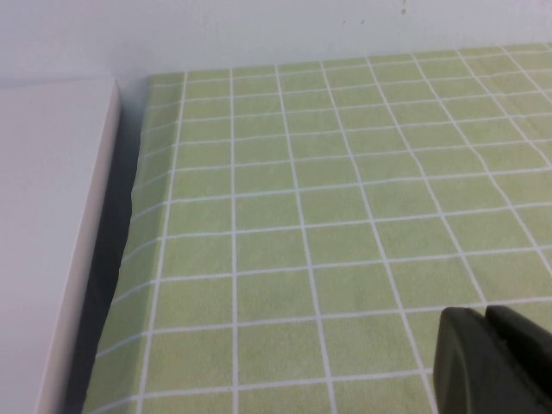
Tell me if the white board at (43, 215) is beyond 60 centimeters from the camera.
no
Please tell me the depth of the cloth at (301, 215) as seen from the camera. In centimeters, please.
~38.5 centimeters
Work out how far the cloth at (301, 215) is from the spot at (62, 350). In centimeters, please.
~18.2 centimeters
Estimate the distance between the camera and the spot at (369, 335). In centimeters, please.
~30.2 centimeters
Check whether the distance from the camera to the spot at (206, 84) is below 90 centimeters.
yes
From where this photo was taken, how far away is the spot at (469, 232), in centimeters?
~36.3 centimeters
